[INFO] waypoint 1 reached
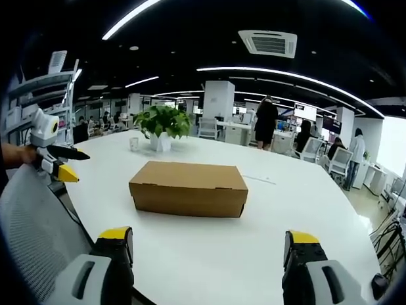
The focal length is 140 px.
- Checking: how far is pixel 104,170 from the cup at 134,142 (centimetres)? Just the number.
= 33.3
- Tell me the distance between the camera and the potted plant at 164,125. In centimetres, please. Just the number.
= 80.2
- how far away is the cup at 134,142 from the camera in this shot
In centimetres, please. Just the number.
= 85.8
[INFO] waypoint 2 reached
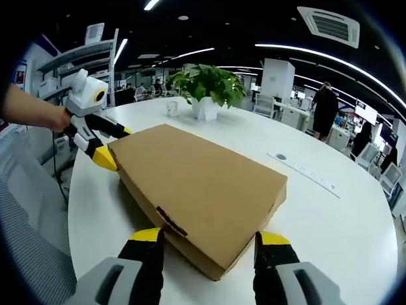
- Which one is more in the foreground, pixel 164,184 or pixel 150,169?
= pixel 164,184
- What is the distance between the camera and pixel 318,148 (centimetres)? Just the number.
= 55.9
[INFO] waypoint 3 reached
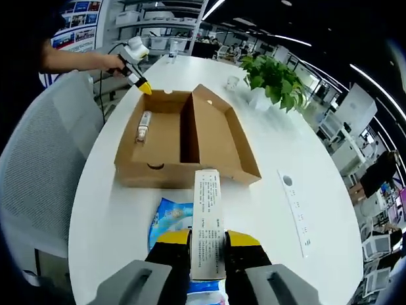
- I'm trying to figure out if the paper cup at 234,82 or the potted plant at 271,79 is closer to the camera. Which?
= potted plant
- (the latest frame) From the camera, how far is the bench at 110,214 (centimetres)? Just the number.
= 21.6
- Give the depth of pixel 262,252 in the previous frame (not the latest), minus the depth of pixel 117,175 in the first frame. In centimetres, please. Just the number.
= -45.5
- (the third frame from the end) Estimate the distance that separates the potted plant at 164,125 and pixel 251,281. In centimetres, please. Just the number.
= 82.0
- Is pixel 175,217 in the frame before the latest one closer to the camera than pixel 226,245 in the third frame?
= no
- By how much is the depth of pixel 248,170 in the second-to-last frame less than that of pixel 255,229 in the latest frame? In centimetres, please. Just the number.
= 9.3
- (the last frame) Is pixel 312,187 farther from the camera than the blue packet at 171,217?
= yes
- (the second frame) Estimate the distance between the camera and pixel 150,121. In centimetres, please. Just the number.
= 69.5
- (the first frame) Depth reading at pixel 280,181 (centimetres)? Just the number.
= 55.4
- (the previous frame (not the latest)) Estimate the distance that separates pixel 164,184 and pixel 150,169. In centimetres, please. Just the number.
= 3.9
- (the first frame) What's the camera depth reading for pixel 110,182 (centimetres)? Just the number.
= 45.7
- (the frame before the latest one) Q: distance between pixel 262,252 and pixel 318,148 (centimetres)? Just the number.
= 77.4
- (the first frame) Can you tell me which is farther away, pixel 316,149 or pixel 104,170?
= pixel 316,149
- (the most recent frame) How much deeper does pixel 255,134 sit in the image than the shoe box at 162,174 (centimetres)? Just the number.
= 26.3
